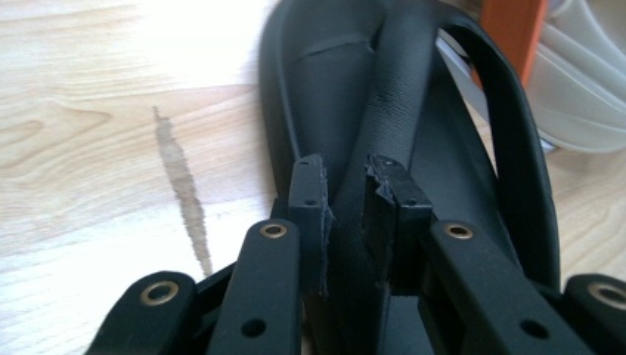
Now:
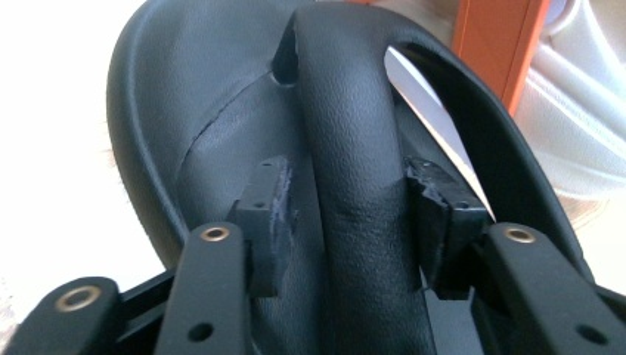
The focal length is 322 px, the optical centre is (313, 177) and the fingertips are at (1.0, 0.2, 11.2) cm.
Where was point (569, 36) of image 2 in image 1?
[568, 18]
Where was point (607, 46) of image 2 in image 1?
[597, 24]
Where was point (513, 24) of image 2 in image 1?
[523, 8]
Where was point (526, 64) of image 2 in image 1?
[534, 38]
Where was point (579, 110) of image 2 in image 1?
[579, 73]
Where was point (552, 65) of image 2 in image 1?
[556, 40]
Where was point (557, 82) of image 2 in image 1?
[560, 53]
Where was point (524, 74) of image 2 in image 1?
[534, 48]
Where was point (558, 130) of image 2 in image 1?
[564, 91]
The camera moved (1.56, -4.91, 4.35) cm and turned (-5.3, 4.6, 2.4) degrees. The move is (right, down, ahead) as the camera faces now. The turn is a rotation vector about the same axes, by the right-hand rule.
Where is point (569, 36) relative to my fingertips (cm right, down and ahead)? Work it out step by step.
Same point in image 1: (568, 18)
Lens distortion: small
Without the rotation = (568, 18) rotated by (5.3, -4.6, -2.4) degrees = (533, -20)
Shift in y = -20 - 36 = -56 px
Pixels from centre = -20 - 177 = -197 px
Depth = (focal length * move down - pixels from centre * move ahead) / shift = (322 * (-4.91) - (-197) * 4.35) / (-56) = (-1581.02 - (-856.95)) / (-56) = -724.07 / (-56) = 12.9 cm
Right of the camera ≈ 10.4 cm
Down from the camera ≈ -5.7 cm
From the fingertips = (right, down, depth) - fingertips = (10.4, -5.7, 12.9) - (1.0, 0.2, 11.2) = (9.4, -5.9, 1.7) cm
Would closing now pinch that exact spot? no
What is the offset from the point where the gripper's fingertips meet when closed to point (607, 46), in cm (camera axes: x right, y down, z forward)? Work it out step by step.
Same point in image 1: (597, 24)
Lens distortion: small
Without the rotation = (597, 24) rotated by (5.3, -4.6, -2.4) degrees = (559, -14)
Shift in y = -14 - 46 = -60 px
Pixels from centre = -14 - 177 = -191 px
Depth = (focal length * move down - pixels from centre * move ahead) / shift = (322 * (-4.91) - (-191) * 4.35) / (-60) = (-1581.02 - (-830.85)) / (-60) = -750.17 / (-60) = 12.5 cm
Right of the camera = (x - centre x) * depth / focal length = (607 - 313) * 12.5 / 322 = 11.4 cm
Down from the camera = (y - centre y) * depth / focal length = (46 - 177) * 12.5 / 322 = -5.1 cm
From the fingertips = (right, down, depth) - fingertips = (11.4, -5.1, 12.5) - (1.0, 0.2, 11.2) = (10.4, -5.3, 1.3) cm
Would closing now pinch that exact spot? no
